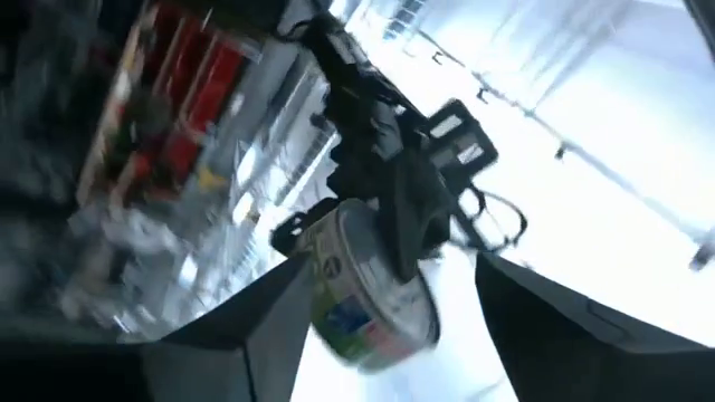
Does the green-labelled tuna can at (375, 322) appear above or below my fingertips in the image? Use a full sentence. The green-labelled tuna can at (375, 322) appears below the fingertips in the image.
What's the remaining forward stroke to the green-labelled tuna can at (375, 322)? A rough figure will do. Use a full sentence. To be level with the green-labelled tuna can at (375, 322), the gripper must still advance 0.06 meters.
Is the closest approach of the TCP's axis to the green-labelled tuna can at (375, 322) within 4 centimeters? No.
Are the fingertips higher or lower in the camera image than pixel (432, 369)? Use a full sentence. In the camera image, the fingertips appear higher than pixel (432, 369).
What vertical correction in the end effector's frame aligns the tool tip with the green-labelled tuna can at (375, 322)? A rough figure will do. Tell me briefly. Shift 0.07 meters down.
